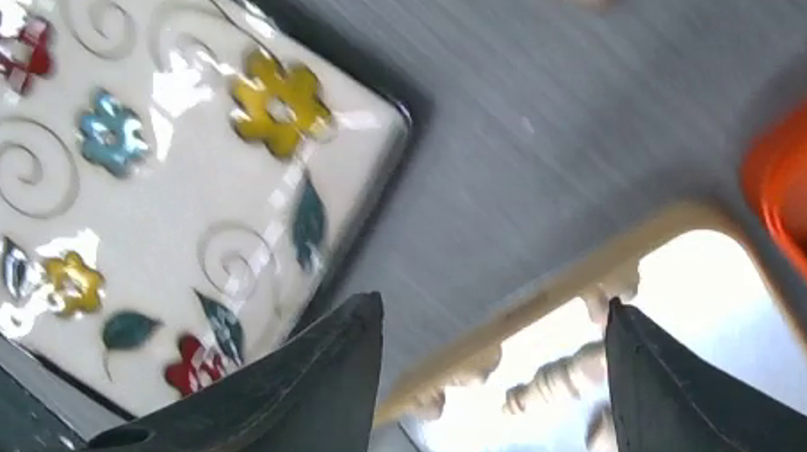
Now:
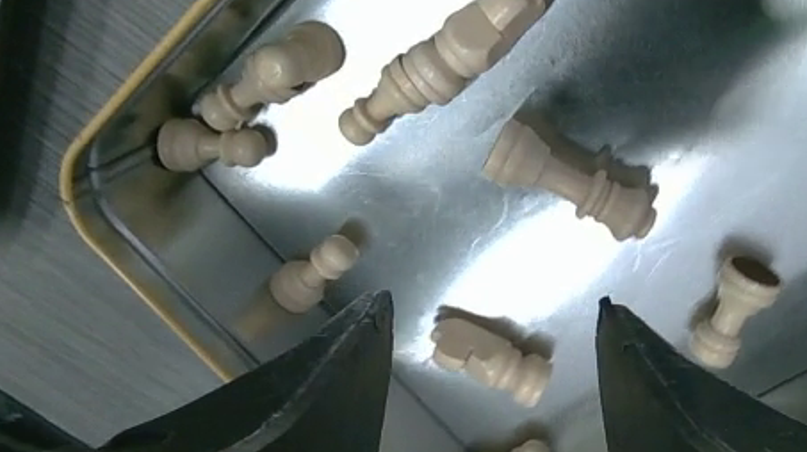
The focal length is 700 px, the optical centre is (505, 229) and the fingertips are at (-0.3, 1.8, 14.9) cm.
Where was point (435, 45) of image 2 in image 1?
[568, 369]
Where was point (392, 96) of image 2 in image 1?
[537, 395]
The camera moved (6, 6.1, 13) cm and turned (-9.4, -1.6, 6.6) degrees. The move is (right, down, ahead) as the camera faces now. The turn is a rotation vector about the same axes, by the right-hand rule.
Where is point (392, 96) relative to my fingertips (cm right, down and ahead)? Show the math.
In image 1: (537, 395)
Lens distortion: small
Without the rotation = (537, 395) rotated by (9.4, 1.6, -6.6) degrees = (568, 272)
Disparity in x = 568 - 392 = 176 px
Pixels from centre = 568 - 505 = 63 px
Depth = (focal length * move right - pixels from centre * move ahead) / disparity = (700 * 6 - 63 * 13) / 176 = (4200 - 819) / 176 = 3381 / 176 = 19.2 cm
Right of the camera = (x - centre x) * depth / focal length = (392 - 505) * 19.2 / 700 = -3.1 cm
Down from the camera = (y - centre y) * depth / focal length = (96 - 229) * 19.2 / 700 = -3.6 cm
From the fingertips = (right, down, depth) - fingertips = (-3.1, -3.6, 19.2) - (-0.3, 1.8, 14.9) = (-2.8, -5.4, 4.3) cm
If I closed now, would that point be between the fingertips? no
